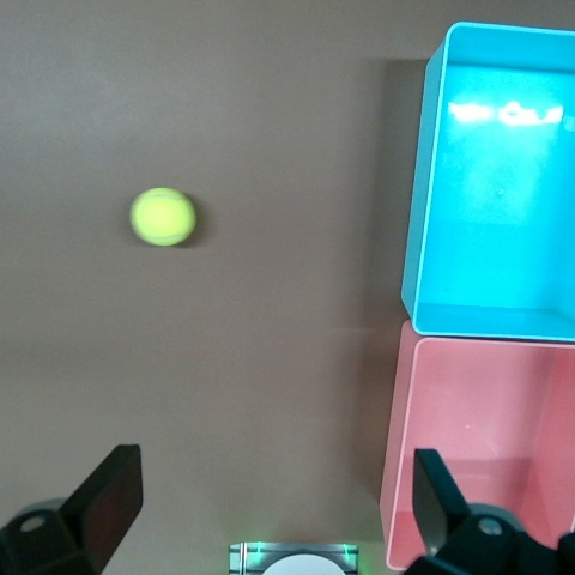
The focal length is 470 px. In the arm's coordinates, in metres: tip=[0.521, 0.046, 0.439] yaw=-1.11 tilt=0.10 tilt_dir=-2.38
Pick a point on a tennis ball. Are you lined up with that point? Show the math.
Tennis ball: at (163, 218)
Going straight down, the gripper lands at: (289, 263)
Error right in the picture ≈ -0.143 m
Error up in the picture ≈ 0.063 m
Picture right, in the arm's axes = (cos(yaw), sin(yaw)) = (cos(-1.11), sin(-1.11)) = (0.445, -0.896)
Picture up, in the arm's axes = (-sin(yaw), cos(yaw)) = (0.896, 0.445)
Move = error right × picture right + error up × picture up = -0.143 × (0.445, -0.896) + 0.063 × (0.896, 0.445) = (-0.007, 0.156) m
New position = tip + move = (0.521, 0.046) + (-0.007, 0.156) = (0.514, 0.202) m
Length of the move = √((-0.007)² + 0.156²) = 0.156 m
Lined up (within 0.02 m)? 0.156 ≥ 0.02, so no
